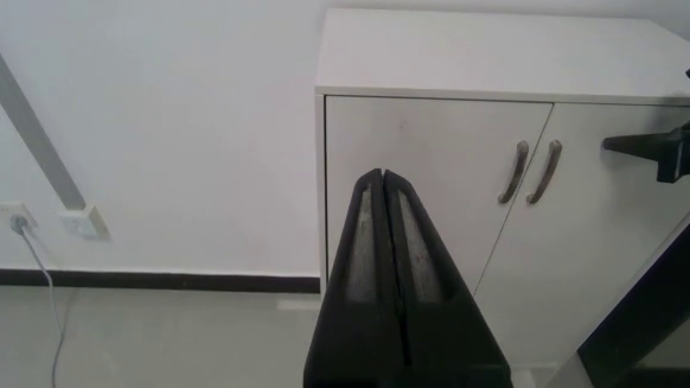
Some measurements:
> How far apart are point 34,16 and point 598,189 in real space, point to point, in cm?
approx 80 cm
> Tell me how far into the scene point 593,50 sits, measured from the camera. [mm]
Its depth is about 458 mm.
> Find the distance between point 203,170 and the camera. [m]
Close to 0.75 m.
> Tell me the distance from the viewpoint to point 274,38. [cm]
Approximately 59 cm.
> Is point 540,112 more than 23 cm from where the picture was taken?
yes
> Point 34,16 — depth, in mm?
Roughly 575 mm.
